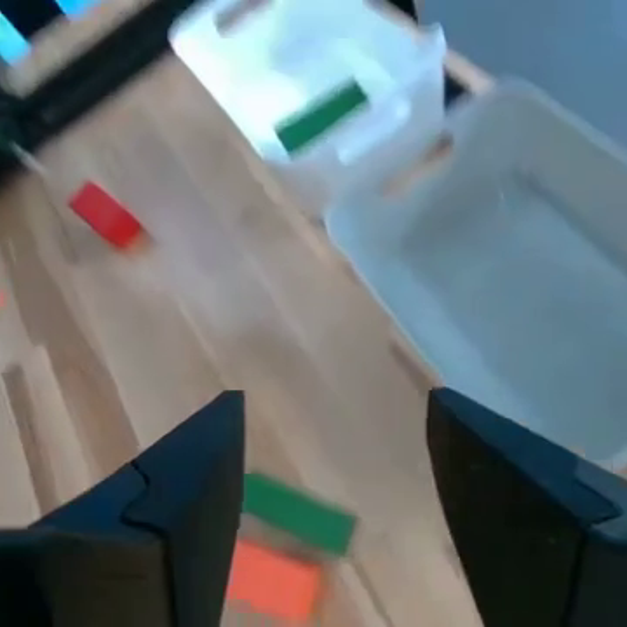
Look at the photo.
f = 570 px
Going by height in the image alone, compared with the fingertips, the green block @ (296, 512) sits lower.
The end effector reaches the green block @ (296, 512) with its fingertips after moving 0.5 centimetres left, 17.3 centimetres down and 17.9 centimetres forward.
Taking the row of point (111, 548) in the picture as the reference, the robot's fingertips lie above it.
